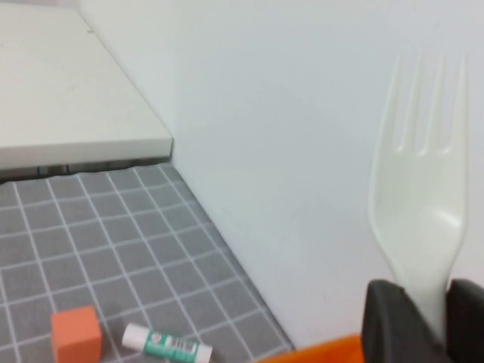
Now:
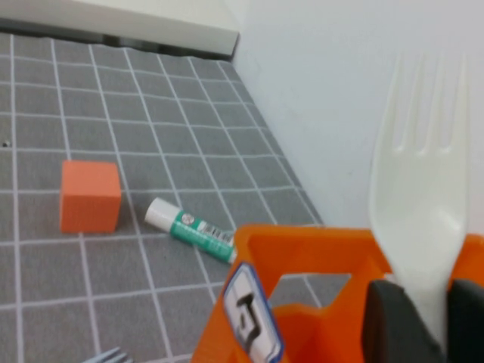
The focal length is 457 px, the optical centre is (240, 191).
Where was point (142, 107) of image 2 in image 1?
[102, 232]
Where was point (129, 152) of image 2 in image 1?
[99, 280]
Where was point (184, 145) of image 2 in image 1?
[143, 260]
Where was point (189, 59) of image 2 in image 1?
[134, 169]
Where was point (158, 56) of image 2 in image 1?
[107, 174]
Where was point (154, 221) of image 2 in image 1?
[130, 345]
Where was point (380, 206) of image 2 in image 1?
moved
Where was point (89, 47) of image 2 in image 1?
[47, 181]
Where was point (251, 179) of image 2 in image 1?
[202, 279]
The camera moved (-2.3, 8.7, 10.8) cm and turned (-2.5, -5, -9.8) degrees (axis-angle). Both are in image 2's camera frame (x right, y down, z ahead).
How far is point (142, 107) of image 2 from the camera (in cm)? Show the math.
Same point in image 1: (102, 232)
Lens distortion: small
Without the rotation = (102, 232) rotated by (2.5, 5, 9.8) degrees = (141, 191)
Shift in y = 191 - 107 = 84 px
Pixels from centre = 191 - 191 = 0 px
Depth = (focal length * move down - pixels from centre * move ahead) / shift = (457 * 8.7 - 0 * 10.8) / 84 = (3975.9 - 0) / 84 = 3975.9 / 84 = 47.3 cm
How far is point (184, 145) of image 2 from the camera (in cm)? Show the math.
Same point in image 1: (143, 260)
Lens distortion: small
Without the rotation = (143, 260) rotated by (2.5, 5, 9.8) degrees = (176, 225)
Shift in y = 225 - 145 = 80 px
Pixels from centre = 225 - 191 = 34 px
Depth = (focal length * move down - pixels from centre * move ahead) / shift = (457 * 8.7 - 34 * 10.8) / 80 = (3975.9 - 367.2) / 80 = 3608.7 / 80 = 45.1 cm
